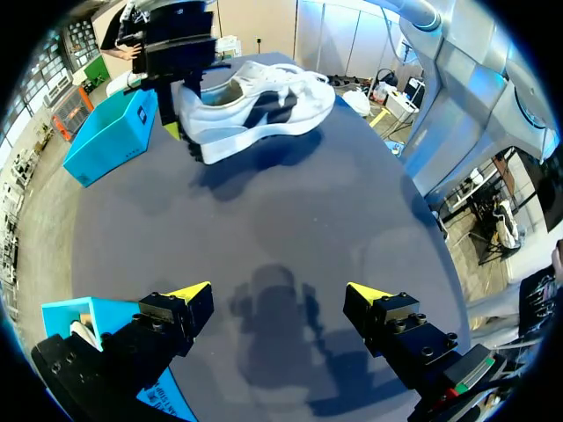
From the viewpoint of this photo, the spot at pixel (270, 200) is 0.35 m away.
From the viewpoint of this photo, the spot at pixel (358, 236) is 0.32 m away.
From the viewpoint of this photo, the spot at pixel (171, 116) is 0.19 m away.
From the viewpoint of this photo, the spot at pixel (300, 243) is 0.31 m away.
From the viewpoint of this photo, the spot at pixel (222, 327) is 0.25 m away.
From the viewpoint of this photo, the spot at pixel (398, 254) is 0.30 m away.
